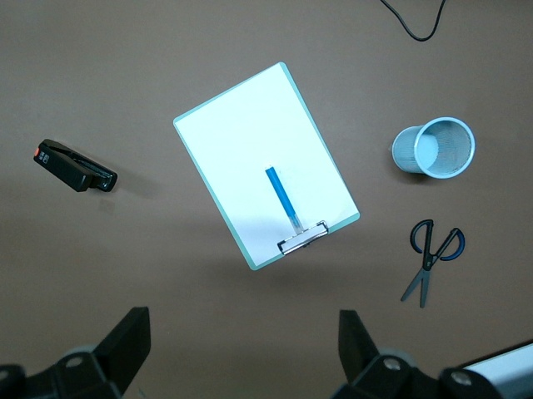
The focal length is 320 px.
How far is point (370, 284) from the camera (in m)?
0.59
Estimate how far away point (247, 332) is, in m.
0.61
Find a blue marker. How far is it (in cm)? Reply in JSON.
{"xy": [271, 172], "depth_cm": 56.5}
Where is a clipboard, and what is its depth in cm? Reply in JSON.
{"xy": [256, 128], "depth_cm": 56.9}
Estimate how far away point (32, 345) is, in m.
0.62
